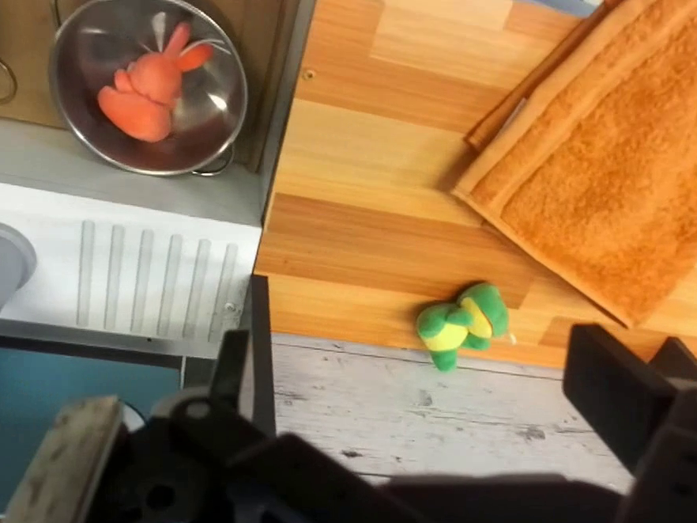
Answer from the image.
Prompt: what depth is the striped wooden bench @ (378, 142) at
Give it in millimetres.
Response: It's about 352 mm away.

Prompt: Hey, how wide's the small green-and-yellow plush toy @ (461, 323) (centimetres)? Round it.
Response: It measures about 4 cm.

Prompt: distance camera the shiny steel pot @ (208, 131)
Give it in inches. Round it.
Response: Roughly 16 in.

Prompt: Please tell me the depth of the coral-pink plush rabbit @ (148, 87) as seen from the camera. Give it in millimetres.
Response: The depth is 382 mm.

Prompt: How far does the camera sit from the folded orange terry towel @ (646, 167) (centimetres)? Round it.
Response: Its depth is about 35 cm.

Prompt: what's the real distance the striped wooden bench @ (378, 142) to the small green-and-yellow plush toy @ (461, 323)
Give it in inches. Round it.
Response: 5 in

